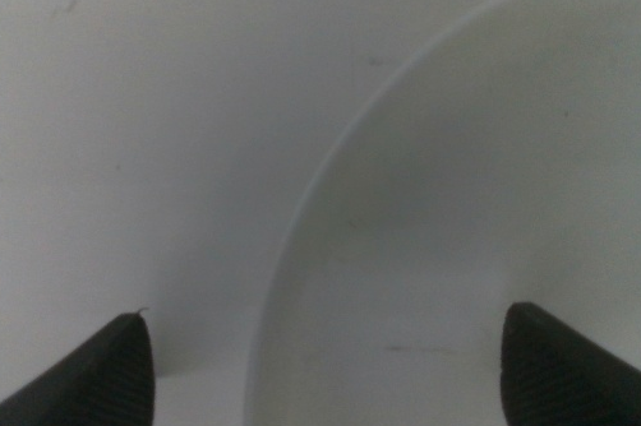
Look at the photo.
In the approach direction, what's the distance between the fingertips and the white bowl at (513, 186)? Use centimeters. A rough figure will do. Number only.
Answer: 4
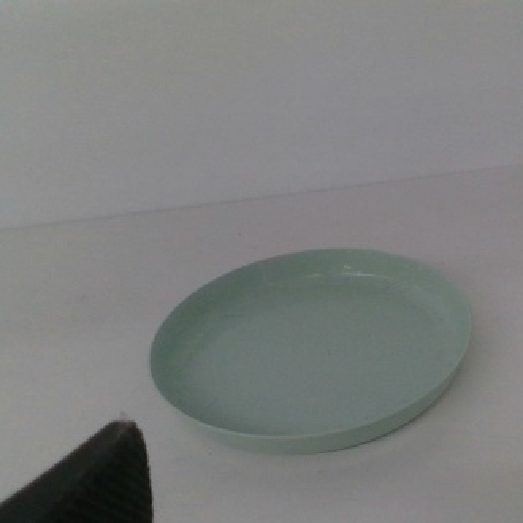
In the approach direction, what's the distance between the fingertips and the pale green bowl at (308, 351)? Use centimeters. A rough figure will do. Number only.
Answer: 29
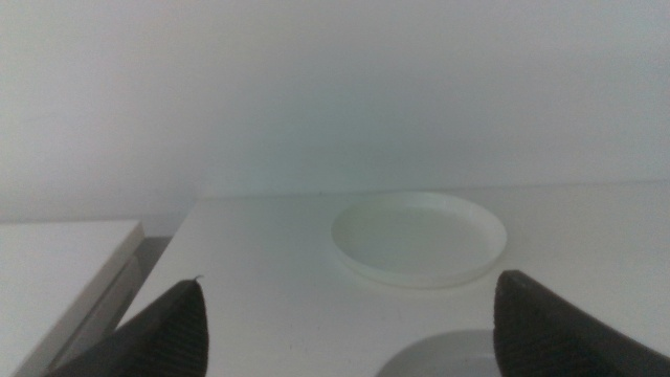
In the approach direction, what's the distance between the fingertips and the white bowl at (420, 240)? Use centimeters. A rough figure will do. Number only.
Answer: 39
